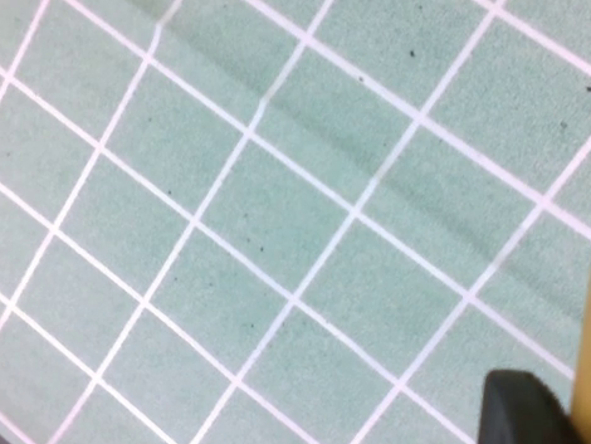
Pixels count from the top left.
spatial distance the spot at [19, 140] to the spot at [208, 385] (m):
0.123
the spot at [0, 92] depth (m):
0.307
depth reading for the spot at [44, 292] (m):
0.313
the spot at [519, 189] distance from lens (m):
0.245
the spot at [301, 20] z-depth (m):
0.262
the spot at [19, 140] observed depth (m):
0.307
range the spot at [379, 141] to the spot at [519, 189] (m):
0.049
